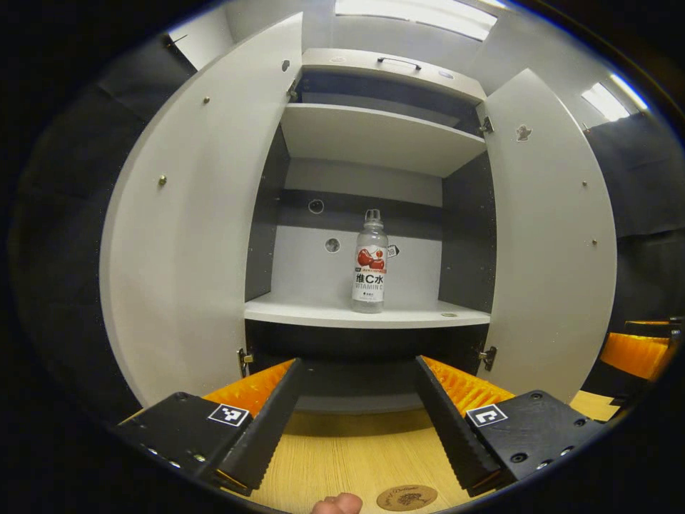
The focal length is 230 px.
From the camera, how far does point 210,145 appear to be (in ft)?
0.57

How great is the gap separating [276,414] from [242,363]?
0.885 ft

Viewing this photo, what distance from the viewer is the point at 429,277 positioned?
2.149ft

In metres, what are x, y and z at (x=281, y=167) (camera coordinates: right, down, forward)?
(-0.158, -0.254, 0.529)

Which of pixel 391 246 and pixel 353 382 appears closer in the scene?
pixel 353 382

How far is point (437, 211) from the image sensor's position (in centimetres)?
65.0

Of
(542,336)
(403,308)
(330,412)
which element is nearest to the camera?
(542,336)

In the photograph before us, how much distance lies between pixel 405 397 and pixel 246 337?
1.085 feet

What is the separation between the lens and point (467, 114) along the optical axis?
1.522 feet

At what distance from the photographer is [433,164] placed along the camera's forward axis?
1.881 ft

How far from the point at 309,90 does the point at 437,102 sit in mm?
344

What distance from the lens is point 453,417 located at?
0.224 ft

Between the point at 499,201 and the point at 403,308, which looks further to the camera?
the point at 403,308

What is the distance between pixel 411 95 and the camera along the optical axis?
44.0cm

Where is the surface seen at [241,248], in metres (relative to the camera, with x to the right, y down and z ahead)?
(-0.150, -0.014, 0.320)

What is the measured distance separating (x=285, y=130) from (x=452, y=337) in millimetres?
720

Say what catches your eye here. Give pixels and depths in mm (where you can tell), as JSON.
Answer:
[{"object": "coaster", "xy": [407, 497]}, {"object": "shelf", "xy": [305, 313], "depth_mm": 378}, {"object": "bottle", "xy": [369, 263], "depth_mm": 402}]

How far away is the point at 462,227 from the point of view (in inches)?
21.45
